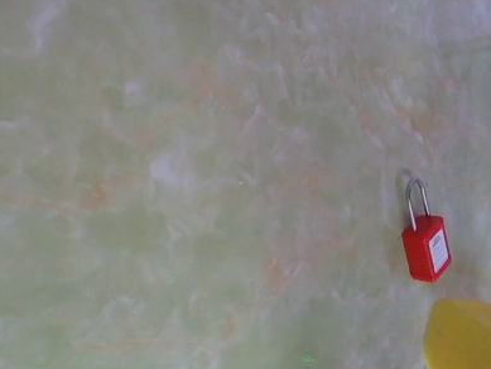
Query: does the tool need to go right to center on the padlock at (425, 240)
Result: Yes.
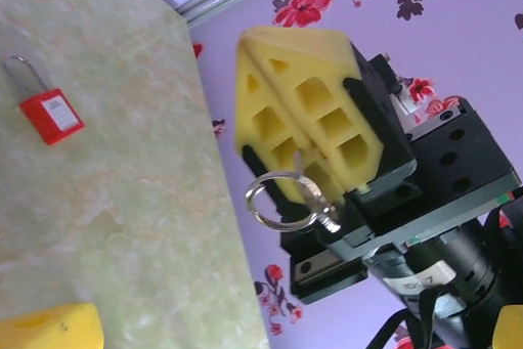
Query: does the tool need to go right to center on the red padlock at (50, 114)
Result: No.
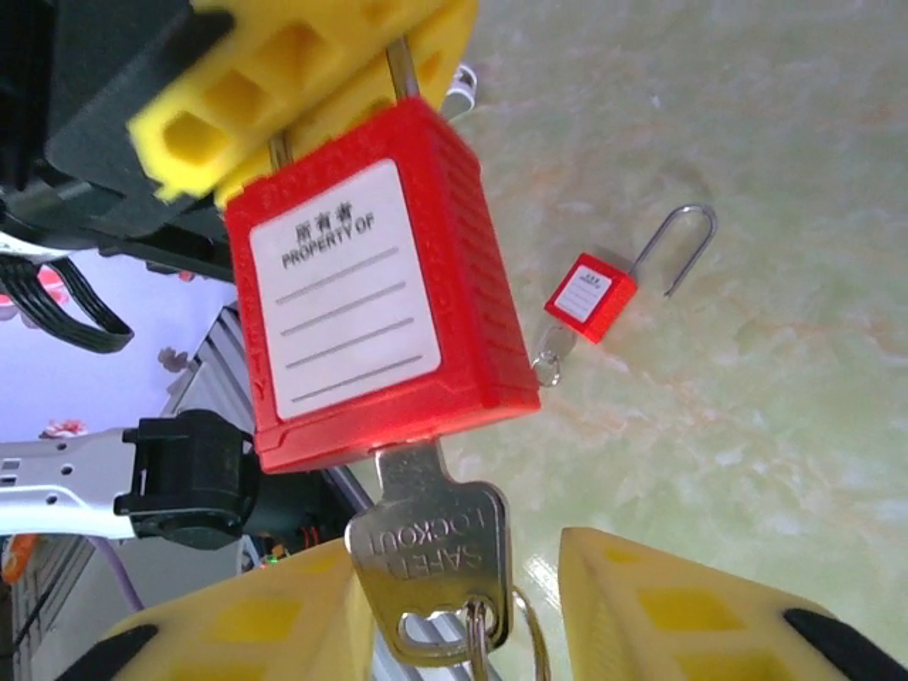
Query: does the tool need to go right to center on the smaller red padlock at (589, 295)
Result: Yes.
